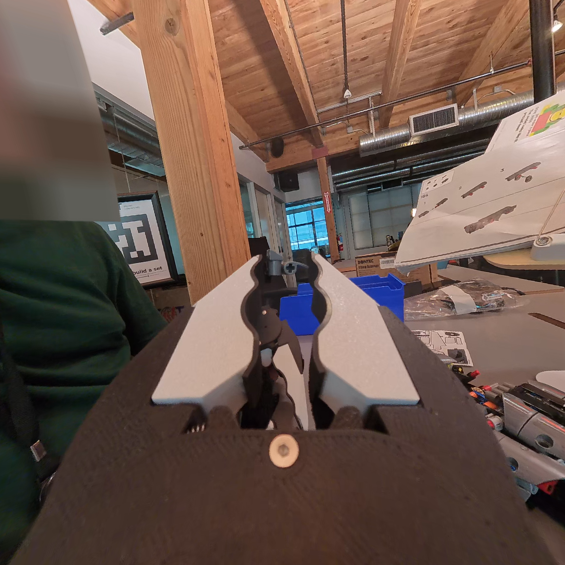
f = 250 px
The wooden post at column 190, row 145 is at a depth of 29.3in.
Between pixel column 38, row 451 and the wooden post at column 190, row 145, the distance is 30.3in.
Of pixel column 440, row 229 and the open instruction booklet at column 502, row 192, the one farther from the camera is pixel column 440, row 229.
